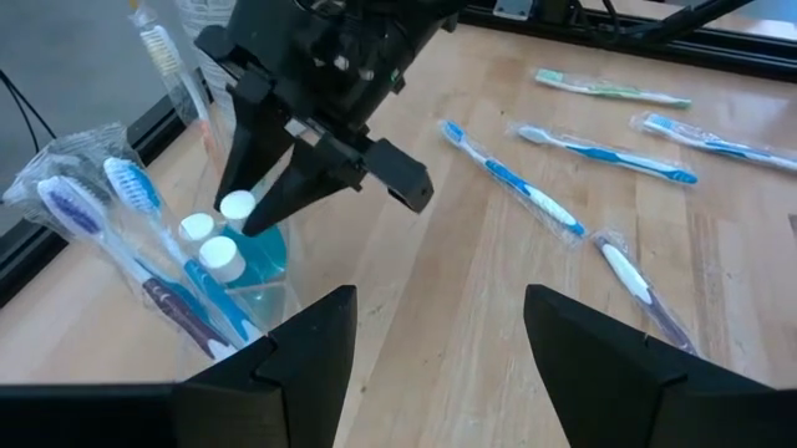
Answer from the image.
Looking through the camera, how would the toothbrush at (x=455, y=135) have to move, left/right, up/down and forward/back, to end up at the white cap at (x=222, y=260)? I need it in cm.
left by 16.4, down by 12.1, back by 20.2

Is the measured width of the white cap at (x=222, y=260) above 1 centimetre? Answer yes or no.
yes

